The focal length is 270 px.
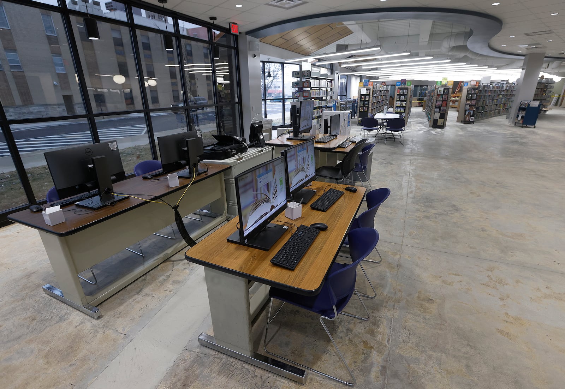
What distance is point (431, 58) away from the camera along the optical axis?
10305mm

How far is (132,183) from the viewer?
3.19 meters

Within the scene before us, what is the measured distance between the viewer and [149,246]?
3.34m

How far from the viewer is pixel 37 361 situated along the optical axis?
77.1 inches

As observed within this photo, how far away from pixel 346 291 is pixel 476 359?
107cm

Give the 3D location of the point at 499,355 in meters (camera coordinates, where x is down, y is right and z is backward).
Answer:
(1.13, 1.52, -1.91)

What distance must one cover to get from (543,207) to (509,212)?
2.34 ft

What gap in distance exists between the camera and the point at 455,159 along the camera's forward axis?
724 centimetres

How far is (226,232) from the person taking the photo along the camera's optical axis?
2027mm

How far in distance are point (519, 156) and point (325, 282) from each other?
871 centimetres

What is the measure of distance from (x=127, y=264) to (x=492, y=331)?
136 inches

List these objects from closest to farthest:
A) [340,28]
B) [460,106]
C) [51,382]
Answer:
[51,382] → [340,28] → [460,106]

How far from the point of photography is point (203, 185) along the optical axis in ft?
11.8

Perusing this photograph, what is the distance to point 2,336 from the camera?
2176 mm

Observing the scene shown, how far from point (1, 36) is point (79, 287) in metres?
4.32

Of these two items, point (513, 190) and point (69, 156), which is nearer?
point (69, 156)

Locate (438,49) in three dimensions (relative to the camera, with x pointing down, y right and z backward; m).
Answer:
(-6.69, 7.18, -12.52)

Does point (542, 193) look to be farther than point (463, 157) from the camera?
No

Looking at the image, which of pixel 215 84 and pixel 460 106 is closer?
pixel 215 84

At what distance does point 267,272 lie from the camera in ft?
5.09

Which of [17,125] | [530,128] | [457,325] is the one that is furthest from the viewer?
[530,128]

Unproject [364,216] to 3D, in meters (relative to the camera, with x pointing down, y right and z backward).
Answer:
(0.19, 0.72, -2.40)

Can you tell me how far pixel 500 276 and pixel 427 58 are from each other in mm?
9689
